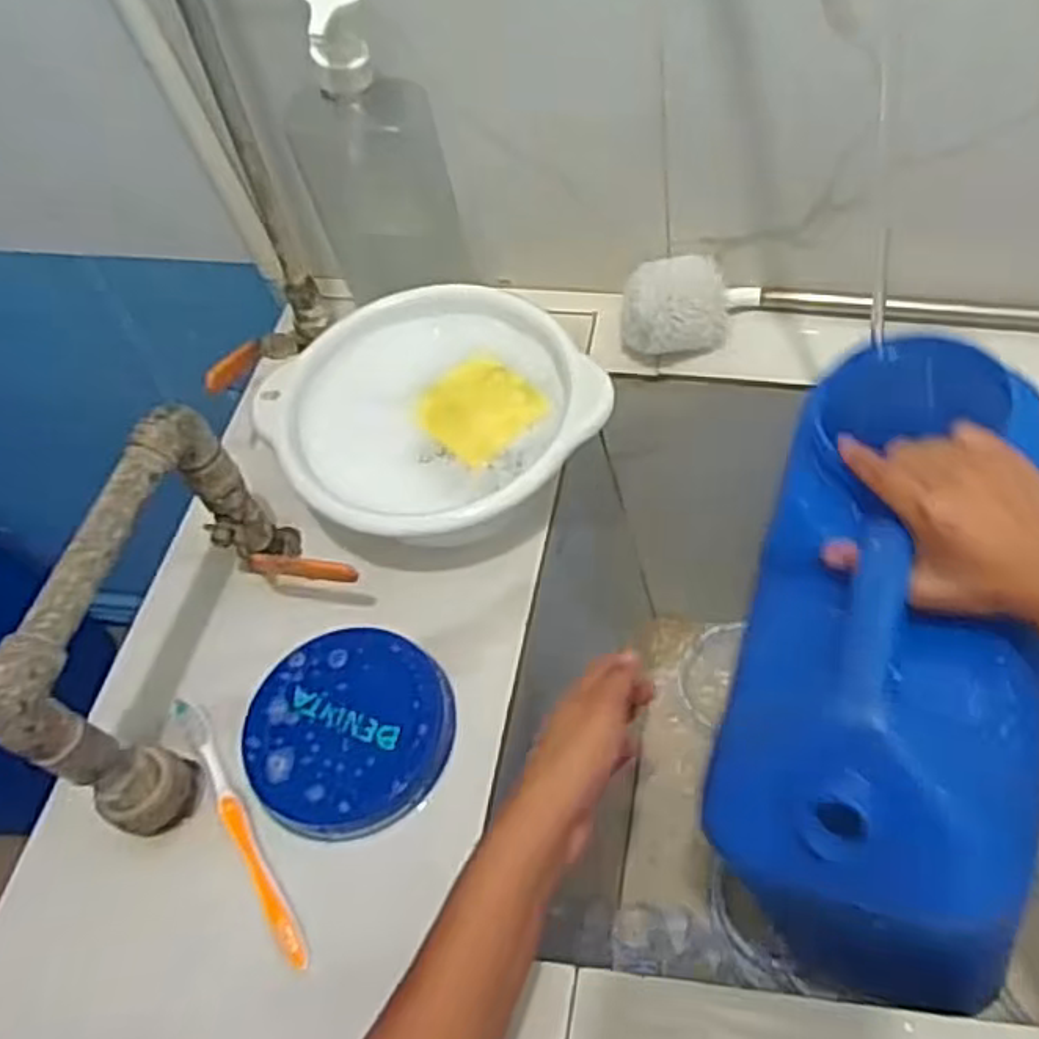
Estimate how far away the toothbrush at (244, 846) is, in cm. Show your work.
Edges: (176, 701), (307, 968)
Real span across the view ≈ 17.1 cm
Span in pixels = √((307 − 176)² + (968 − 701)²) = 297 px
Focal length ≈ 920 px
Depth = focal length × real span ÷ span in pixels = 920 × 17.1 ÷ 297 = 53.0 cm
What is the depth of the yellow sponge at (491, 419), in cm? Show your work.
Edges: (518, 371), (438, 451)
Real span across the view ≈ 7.7 cm
Span in pixels = √((518 − 438)² + (451 − 371)²) = 113 px
Depth = focal length × real span ÷ span in pixels = 920 × 7.7 ÷ 113 = 62.7 cm
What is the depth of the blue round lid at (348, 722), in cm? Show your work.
Edges: (240, 735), (455, 734)
Real span across the view ≈ 13.0 cm
Span in pixels = √((455 − 240)² + (735 − 734)²) = 215 px
Depth = focal length × real span ÷ span in pixels = 920 × 13.0 ÷ 215 = 55.6 cm
